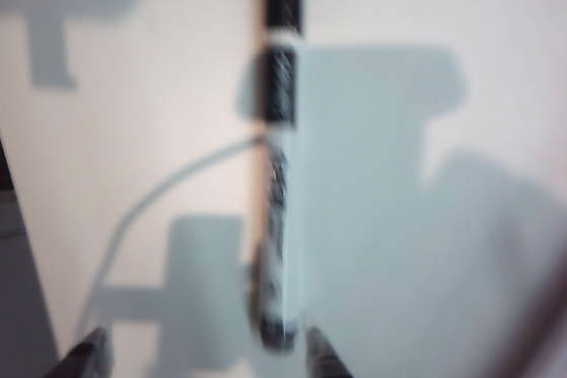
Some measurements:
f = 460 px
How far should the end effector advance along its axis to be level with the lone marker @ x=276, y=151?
approx. 8.9 cm
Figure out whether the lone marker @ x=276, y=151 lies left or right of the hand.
right
